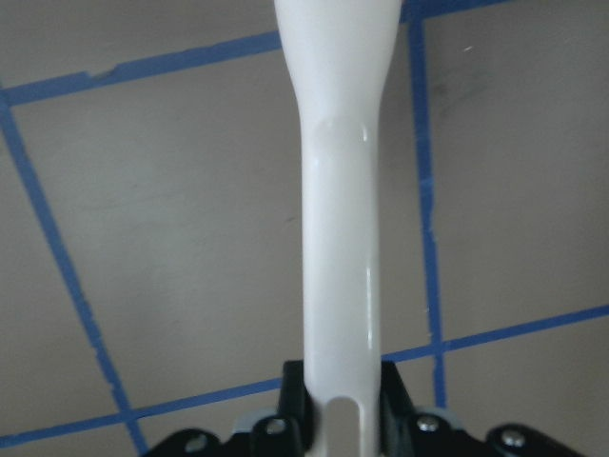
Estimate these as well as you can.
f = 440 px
If you measured straight from the spot at (x=355, y=382) to the spot at (x=298, y=423) with a ruler, what would you get? Tell me briefly.
Looks like 0.022 m.
If you measured straight from the spot at (x=15, y=138) to the spot at (x=321, y=384) with a ruler, what would you get? Tell me briefly.
Looks like 0.249 m.
If you measured straight from the spot at (x=521, y=394) to the spot at (x=561, y=162) with a ruler, what would you get? Tell me briefly.
Looks like 0.203 m.
Which is nearer to the camera, would you say: the spot at (x=525, y=40) or the spot at (x=321, y=384)? Tell me briefly.
The spot at (x=321, y=384), it seems.
Could you check if the spot at (x=355, y=382) is closer to the camera than 0.07 m? Return a boolean.
false
From where this photo was taken, how far away is the spot at (x=15, y=138)? Tell me briefly.
Roughly 0.267 m from the viewpoint.
